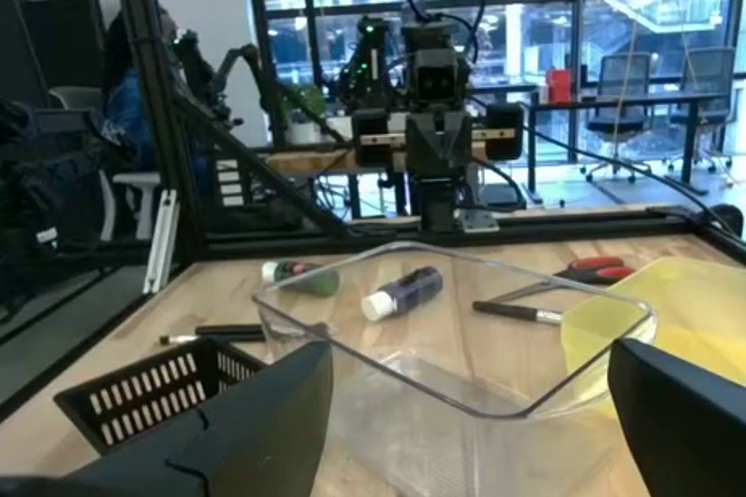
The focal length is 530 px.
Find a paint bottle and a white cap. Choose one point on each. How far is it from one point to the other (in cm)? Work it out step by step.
Paint bottle: pixel (409, 291), depth ≈ 55.6 cm
White cap: pixel (377, 304), depth ≈ 53.8 cm
Offset in the image plane ≈ 3.4 cm
Depth offset = 55.6 − 53.8 = 1.8 cm
Distance = √(offset in the image plane² + depth offset²) = √(3.4² + 1.8²) = 3.8 cm
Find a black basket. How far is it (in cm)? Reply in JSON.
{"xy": [115, 405], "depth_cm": 36.9}
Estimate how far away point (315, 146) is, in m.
1.76
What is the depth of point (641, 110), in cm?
378.6
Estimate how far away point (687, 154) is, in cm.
387.0
